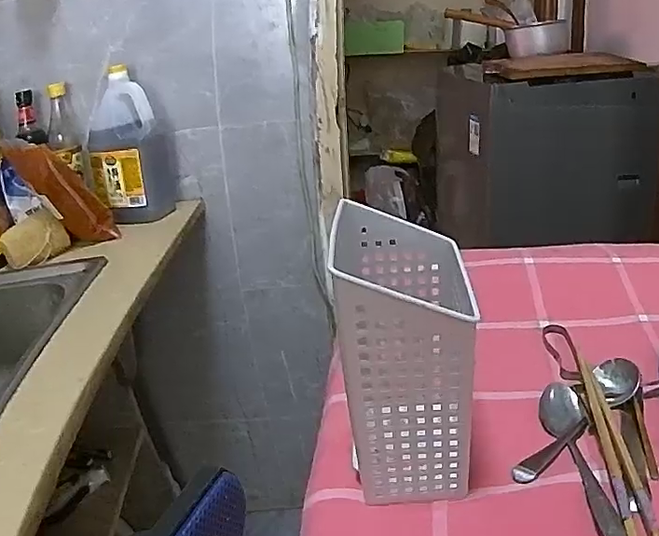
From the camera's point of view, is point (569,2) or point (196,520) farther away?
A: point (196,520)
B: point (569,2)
B: point (569,2)
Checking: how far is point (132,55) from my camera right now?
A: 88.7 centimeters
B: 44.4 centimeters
A: 88.7 centimeters
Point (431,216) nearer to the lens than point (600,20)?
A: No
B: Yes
A: No
